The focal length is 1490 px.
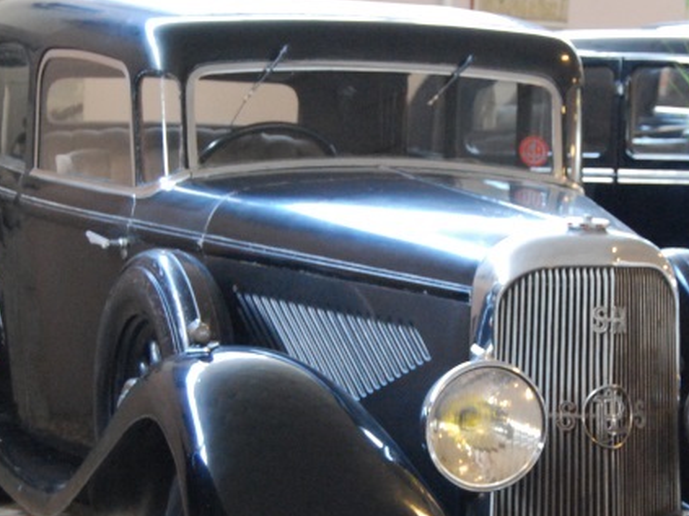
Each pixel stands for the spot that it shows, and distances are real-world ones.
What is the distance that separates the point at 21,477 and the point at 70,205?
2.40 ft

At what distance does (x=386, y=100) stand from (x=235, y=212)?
0.62 meters

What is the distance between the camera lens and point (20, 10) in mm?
4465

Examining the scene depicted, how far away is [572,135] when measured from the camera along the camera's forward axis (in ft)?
13.3

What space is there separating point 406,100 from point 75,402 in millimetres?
1225

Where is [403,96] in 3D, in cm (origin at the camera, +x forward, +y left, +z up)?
(382, -15, 41)

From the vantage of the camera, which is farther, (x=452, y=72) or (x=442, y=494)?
(x=452, y=72)

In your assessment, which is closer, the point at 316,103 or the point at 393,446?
the point at 393,446

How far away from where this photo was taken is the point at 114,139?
3.91 meters

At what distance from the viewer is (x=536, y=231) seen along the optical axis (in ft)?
9.42

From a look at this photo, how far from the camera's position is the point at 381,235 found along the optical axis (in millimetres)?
3099

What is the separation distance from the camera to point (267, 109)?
369 cm

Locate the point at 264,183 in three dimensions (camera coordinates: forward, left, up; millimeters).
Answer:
(3560, 191, 179)

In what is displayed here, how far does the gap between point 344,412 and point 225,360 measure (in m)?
0.26

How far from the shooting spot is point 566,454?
2810 millimetres

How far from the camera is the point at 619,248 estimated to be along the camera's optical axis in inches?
113

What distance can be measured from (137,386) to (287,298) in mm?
493

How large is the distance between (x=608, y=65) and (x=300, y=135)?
307cm

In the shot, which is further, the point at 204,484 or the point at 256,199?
the point at 256,199

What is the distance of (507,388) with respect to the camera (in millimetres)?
2648

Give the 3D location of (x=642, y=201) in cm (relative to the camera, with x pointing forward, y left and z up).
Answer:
(646, -130, 25)
